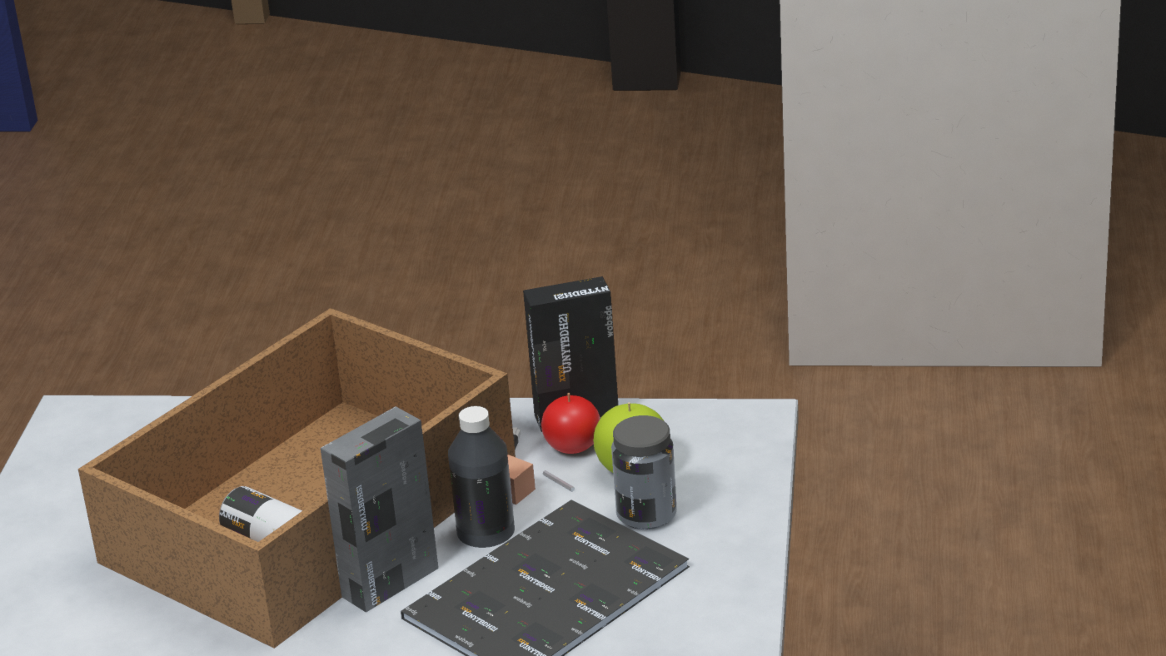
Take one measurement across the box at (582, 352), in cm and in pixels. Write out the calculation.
True size ≈ 9.6 cm
Opposite edges: (529, 357), (614, 350)
Apparent size = √((614 - 529)² + (357 - 350)²) = 85 px
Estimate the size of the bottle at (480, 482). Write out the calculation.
True size ≈ 15.5 cm
Opposite edges: (472, 406), (487, 547)
Apparent size = √((487 - 472)² + (547 - 406)²) = 142 px
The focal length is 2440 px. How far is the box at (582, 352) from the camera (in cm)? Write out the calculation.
Depth = focal length × true size / apparent size = 2440 × 9.6 / 85 = 275.6 cm
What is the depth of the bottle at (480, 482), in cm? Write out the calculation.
Depth = focal length × true size / apparent size = 2440 × 15.5 / 142 = 266.3 cm
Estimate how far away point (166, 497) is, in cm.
260.7
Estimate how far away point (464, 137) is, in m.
5.127
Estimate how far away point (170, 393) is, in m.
4.328
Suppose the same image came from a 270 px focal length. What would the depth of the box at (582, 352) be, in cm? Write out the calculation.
Depth = focal length × true size / apparent size = 270 × 9.6 / 85 = 30.5 cm
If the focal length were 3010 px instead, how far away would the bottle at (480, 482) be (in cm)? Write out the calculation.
Depth = focal length × true size / apparent size = 3010 × 15.5 / 142 = 328.6 cm
